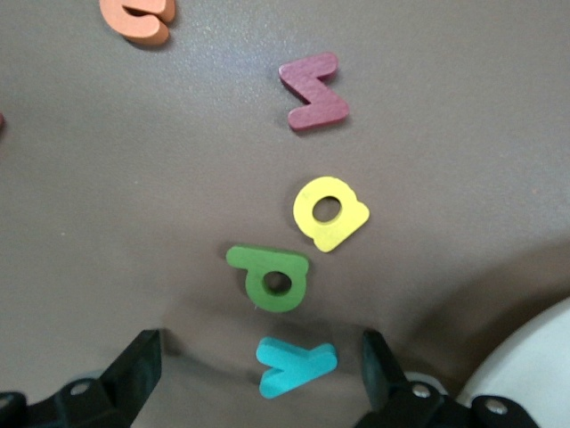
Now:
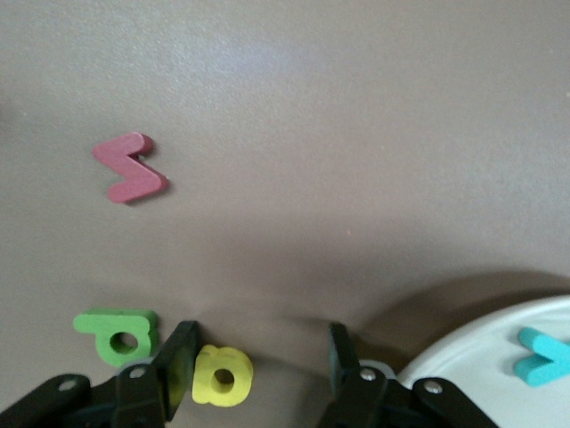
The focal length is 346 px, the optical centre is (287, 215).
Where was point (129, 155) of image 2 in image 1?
[318, 78]
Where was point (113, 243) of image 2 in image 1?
[276, 176]
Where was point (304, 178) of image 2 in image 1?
[493, 125]
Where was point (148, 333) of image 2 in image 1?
[305, 275]
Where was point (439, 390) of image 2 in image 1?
on the gripper
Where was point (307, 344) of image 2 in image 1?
[468, 309]
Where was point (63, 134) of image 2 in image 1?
[242, 53]
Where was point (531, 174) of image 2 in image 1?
out of view
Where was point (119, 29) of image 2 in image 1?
out of view
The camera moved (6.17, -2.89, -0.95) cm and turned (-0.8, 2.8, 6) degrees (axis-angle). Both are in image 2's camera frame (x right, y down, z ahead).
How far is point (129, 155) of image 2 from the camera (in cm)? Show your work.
In image 1: (318, 78)
Lens distortion: small
Without the rotation = (318, 78) rotated by (0.8, -2.8, -6) degrees = (286, 71)
Parallax in x = 286 − 129 = 157 px
Pixels from centre = 286 − 287 = -1 px
Depth = (focal length × move right − pixels from centre × move ahead) ÷ parallax = (346 × 6.17 − (-1) × (-0.95)) ÷ 157 = (2134.82 − 0.95) ÷ 157 = 2133.87 ÷ 157 = 13.6 cm
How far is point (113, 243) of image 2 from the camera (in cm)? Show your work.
In image 1: (276, 176)
Lens distortion: small
Without the rotation = (276, 176) rotated by (0.8, -2.8, -6) degrees = (255, 173)
Parallax in x = 255 − 113 = 142 px
Pixels from centre = 255 − 287 = -32 px
Depth = (focal length × move right − pixels from centre × move ahead) ÷ parallax = (346 × 6.17 − (-32) × (-0.95)) ÷ 142 = (2134.82 − 30.4) ÷ 142 = 2104.42 ÷ 142 = 14.8 cm
